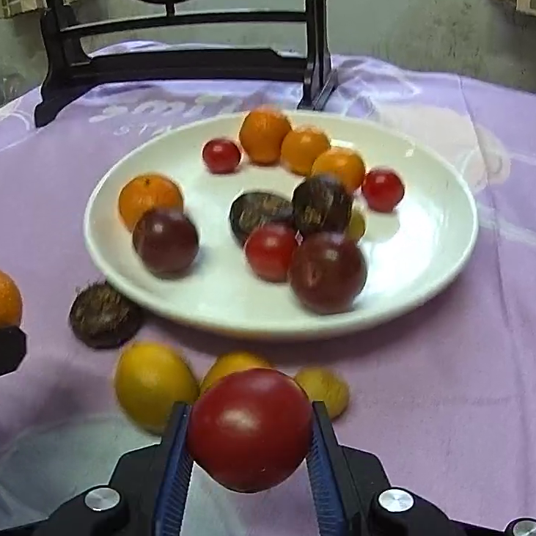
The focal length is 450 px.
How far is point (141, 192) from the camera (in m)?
0.281
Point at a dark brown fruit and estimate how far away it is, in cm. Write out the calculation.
Pixel: (327, 273)
Edges: (305, 305), (348, 240)
Size in pixels = sqrt((348 - 305)**2 + (305 - 240)**2) = 78 px
Physical size ~ 3.9 cm
Depth = focal length * physical size / size in pixels = 450 * 3.9 / 78 = 22.5 cm
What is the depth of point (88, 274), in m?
0.285
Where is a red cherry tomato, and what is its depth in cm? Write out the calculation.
Pixel: (270, 246)
Edges: (261, 277), (277, 223)
Size in pixels = sqrt((277 - 261)**2 + (277 - 223)**2) = 56 px
Physical size ~ 3.1 cm
Depth = focal length * physical size / size in pixels = 450 * 3.1 / 56 = 24.9 cm
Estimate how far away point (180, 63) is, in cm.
48.1
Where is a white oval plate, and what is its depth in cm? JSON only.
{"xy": [416, 246], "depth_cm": 27.3}
